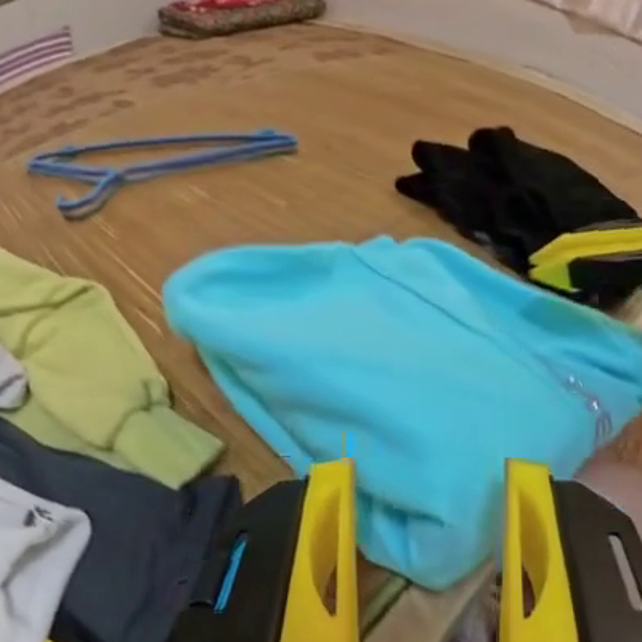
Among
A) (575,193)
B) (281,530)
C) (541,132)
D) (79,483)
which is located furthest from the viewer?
(541,132)

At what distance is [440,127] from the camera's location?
796 mm

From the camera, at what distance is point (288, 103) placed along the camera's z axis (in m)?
0.863

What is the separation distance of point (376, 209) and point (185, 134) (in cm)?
40.3

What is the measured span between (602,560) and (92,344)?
0.395 metres

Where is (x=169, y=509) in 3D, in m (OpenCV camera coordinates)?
(-0.096, 0.105, 0.254)

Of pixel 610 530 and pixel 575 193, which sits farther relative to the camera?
pixel 575 193

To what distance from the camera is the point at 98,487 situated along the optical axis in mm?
263

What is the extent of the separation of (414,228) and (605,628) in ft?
1.612

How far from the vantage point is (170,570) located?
9.12 inches

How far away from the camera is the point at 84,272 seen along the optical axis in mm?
464

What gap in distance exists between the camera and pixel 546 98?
107.7 cm

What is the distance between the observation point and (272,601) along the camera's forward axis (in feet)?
0.241

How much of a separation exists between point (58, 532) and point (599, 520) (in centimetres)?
28.5

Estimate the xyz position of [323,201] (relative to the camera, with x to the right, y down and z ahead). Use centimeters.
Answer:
(-0.1, -14.4, 55.9)

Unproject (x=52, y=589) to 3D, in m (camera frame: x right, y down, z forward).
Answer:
(-0.161, 0.130, 0.206)

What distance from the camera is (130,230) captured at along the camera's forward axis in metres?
0.520

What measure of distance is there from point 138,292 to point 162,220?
133mm

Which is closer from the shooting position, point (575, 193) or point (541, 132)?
point (575, 193)

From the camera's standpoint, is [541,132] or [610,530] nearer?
[610,530]

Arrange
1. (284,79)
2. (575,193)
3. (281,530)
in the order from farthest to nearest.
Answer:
(284,79), (575,193), (281,530)

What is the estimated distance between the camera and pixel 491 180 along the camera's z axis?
0.483 metres
